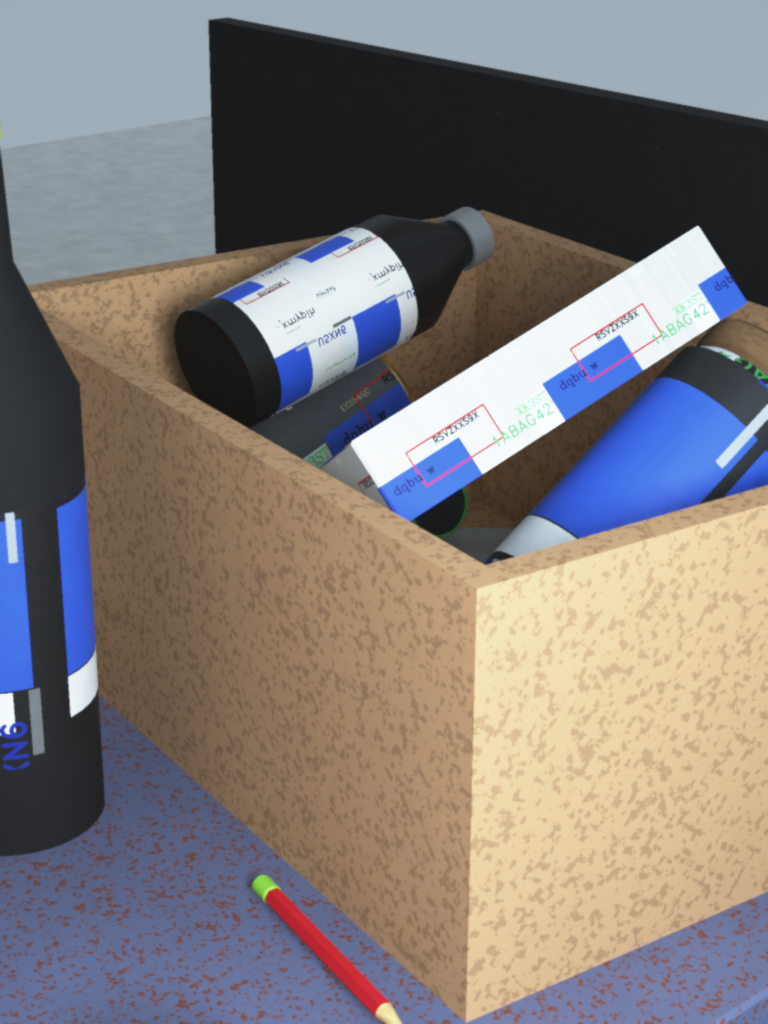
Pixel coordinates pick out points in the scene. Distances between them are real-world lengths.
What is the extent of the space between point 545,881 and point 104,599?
0.28 m

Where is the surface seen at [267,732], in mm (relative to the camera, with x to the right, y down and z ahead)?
(-46, 88, 764)

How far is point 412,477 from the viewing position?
71.6cm

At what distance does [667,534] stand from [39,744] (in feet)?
0.89

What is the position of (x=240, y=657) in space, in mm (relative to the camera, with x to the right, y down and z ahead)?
(-58, 58, 769)

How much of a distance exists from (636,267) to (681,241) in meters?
0.02

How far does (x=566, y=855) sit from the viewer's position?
682 mm

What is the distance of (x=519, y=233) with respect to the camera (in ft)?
3.38

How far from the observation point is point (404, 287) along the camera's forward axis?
92.8 centimetres

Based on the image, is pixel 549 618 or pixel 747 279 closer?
pixel 549 618

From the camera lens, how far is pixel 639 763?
68.8 centimetres

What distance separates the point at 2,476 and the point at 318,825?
181mm

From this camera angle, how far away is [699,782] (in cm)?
71.1

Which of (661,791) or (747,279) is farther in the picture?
(747,279)

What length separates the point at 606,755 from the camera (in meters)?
0.68

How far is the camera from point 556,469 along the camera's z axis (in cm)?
104.7

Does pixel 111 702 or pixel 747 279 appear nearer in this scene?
pixel 111 702

